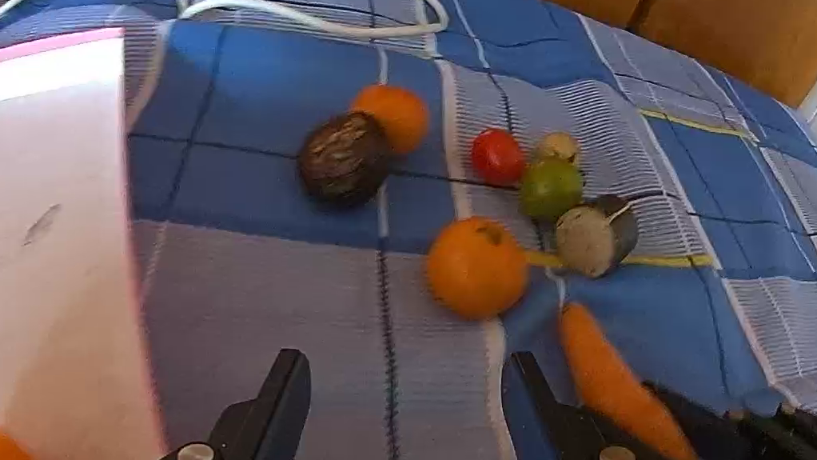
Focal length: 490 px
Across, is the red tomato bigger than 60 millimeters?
no

